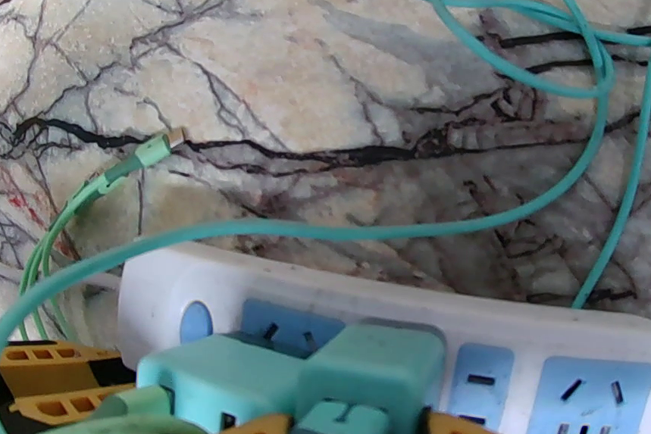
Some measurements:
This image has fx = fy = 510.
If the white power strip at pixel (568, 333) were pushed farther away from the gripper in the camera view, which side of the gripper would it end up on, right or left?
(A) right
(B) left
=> A
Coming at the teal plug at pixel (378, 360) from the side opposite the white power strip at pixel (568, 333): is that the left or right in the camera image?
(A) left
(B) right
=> A
